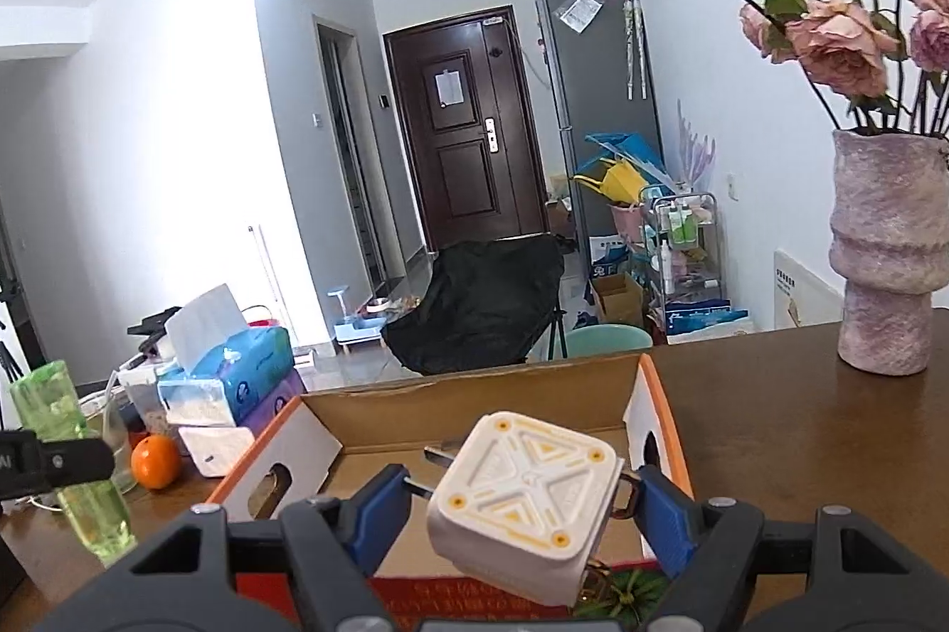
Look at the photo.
The small white case at 518,509 and the rough pinkish vase at 890,220 differ in depth, and the closer of them is the small white case.
The width across the small white case at 518,509 works out to 1.5 inches.
The vector from the small white case at 518,509 to the rough pinkish vase at 890,220 has a length of 17.6 inches.
